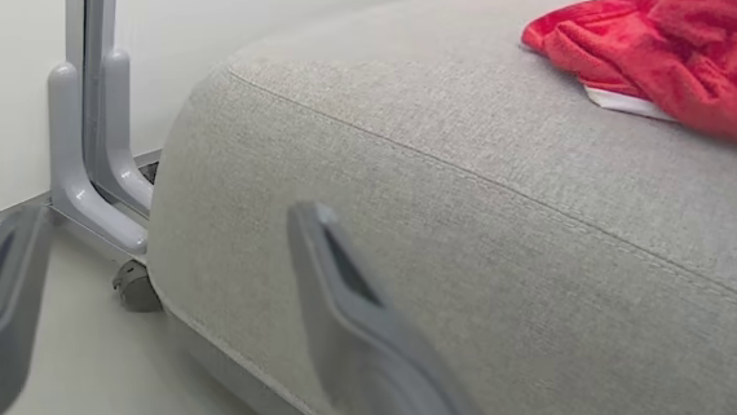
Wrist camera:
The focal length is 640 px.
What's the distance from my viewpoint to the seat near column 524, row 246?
37.6 cm
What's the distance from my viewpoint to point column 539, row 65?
49.4 cm
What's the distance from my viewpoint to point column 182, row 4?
78.1 cm
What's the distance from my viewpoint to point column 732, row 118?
41.1 cm
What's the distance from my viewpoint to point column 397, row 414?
6.7 cm
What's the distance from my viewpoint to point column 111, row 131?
74.8 cm
